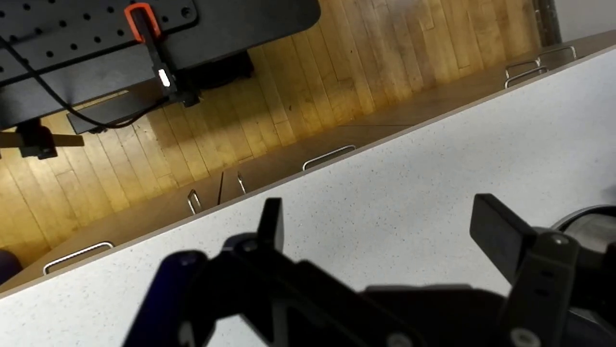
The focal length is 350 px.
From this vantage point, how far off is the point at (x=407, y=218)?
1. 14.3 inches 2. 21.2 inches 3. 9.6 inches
2
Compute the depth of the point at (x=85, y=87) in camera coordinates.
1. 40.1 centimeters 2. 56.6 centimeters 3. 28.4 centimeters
1
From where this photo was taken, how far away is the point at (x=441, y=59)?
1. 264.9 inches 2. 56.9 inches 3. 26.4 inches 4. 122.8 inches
2
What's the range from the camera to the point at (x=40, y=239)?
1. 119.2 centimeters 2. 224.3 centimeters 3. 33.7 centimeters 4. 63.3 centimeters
1
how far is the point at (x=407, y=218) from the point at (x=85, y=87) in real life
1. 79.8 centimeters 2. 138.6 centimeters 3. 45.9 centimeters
3
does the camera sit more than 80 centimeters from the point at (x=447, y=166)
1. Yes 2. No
2
